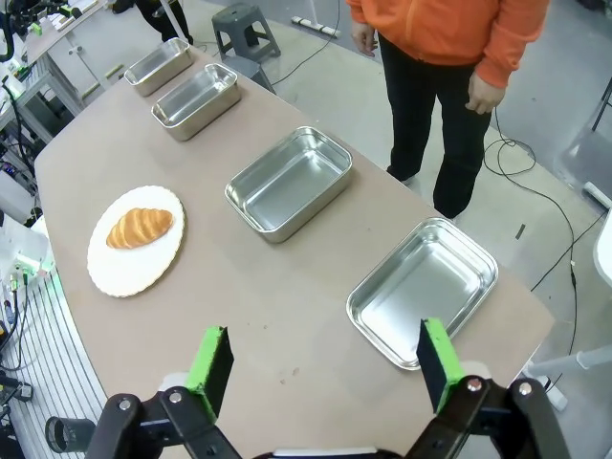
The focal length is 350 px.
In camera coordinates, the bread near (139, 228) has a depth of 54.5 centimetres.
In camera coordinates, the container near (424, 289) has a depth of 45.8 centimetres.
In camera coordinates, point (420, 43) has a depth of 63.4 centimetres.
